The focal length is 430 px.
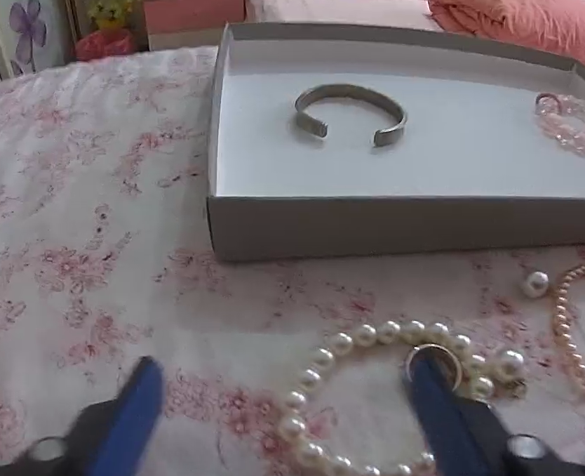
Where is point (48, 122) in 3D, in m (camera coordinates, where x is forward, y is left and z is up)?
(0.261, 0.171, 0.083)

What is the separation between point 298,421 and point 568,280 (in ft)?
0.472

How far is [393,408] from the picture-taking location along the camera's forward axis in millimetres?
137

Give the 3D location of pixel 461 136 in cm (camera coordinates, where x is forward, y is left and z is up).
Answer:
(25.6, -10.8, 6.5)

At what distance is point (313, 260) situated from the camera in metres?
0.181

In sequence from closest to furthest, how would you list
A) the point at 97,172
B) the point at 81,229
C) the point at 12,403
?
the point at 12,403, the point at 81,229, the point at 97,172

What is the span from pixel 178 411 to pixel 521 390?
12.5cm

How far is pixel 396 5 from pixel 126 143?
154.7 centimetres

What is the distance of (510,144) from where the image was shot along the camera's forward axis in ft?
0.836

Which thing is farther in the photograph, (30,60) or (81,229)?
(30,60)

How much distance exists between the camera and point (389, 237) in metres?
0.173

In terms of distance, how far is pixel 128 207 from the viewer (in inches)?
7.91

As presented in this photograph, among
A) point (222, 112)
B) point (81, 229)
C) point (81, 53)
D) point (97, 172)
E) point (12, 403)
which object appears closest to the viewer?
point (12, 403)

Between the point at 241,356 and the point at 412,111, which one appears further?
the point at 412,111

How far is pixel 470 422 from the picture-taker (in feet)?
0.270

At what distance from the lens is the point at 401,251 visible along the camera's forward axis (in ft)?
0.594

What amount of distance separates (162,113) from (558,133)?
0.279 metres

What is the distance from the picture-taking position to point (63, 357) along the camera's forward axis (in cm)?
14.3

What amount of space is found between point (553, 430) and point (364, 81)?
0.257 metres

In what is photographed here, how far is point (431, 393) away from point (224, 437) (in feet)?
0.224

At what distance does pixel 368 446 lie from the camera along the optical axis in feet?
0.416

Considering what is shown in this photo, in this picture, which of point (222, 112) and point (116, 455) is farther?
point (222, 112)

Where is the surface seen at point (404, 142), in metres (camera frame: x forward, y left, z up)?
(0.245, -0.066, 0.057)
